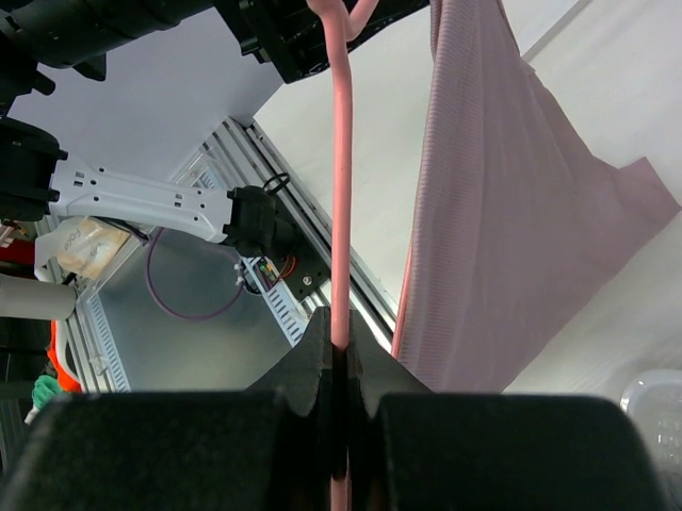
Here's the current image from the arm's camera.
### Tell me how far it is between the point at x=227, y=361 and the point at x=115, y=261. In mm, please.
388 mm

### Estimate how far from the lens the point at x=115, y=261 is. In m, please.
0.881 m

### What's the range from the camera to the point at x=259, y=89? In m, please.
0.809 m

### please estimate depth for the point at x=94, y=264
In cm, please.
87.6 cm

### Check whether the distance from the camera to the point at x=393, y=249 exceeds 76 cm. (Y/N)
N

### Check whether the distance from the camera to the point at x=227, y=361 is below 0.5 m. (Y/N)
N

